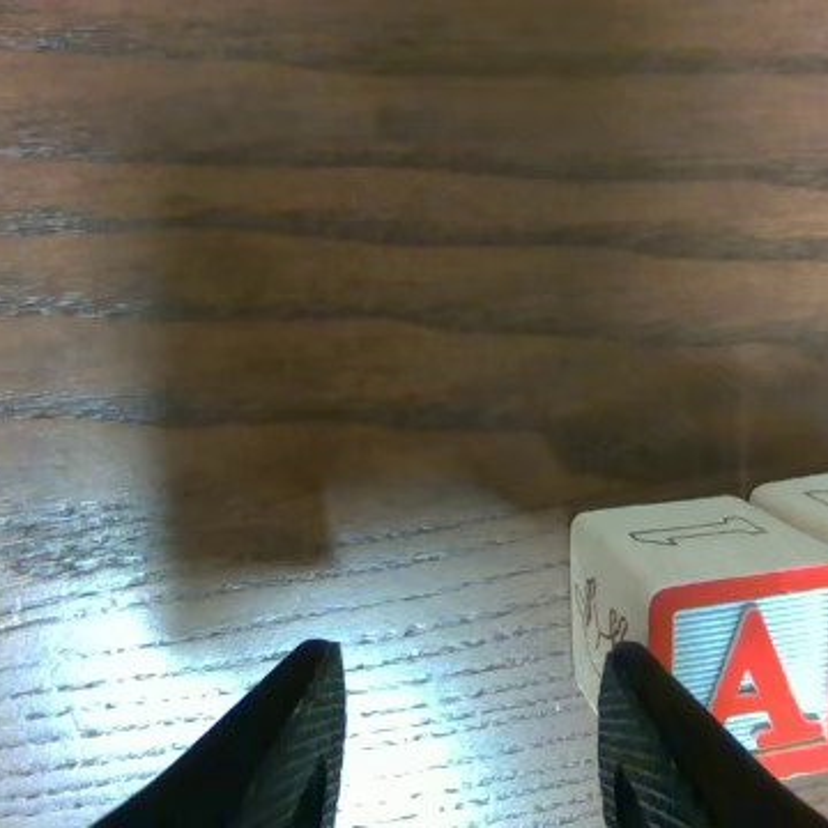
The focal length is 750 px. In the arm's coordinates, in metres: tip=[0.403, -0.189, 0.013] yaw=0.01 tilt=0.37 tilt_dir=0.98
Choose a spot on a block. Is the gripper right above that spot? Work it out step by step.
Block: at (707, 585)
Spot straight below the gripper: (429, 609)
Gap right in the image ≈ 0.030 m
Gap up in the image ≈ 0.014 m
Image right, in the arm's axes = (cos(yaw), sin(yaw)) = (cos(0.01), sin(0.01)) = (1.000, 0.010)
Image up, in the arm's axes = (-sin(yaw), cos(yaw)) = (-0.010, 1.000)
Move = gap right · image right + gap up · image up = 0.030 · (1.000, 0.010) + 0.014 · (-0.010, 1.000) = (0.030, 0.014) m
New position = tip + move = (0.403, -0.189) + (0.030, 0.014) = (0.433, -0.175) m
Length of the move = √(0.030² + 0.014²) = 0.033 m
Lined up (within 0.02 m)? 0.033 ≥ 0.02, so no
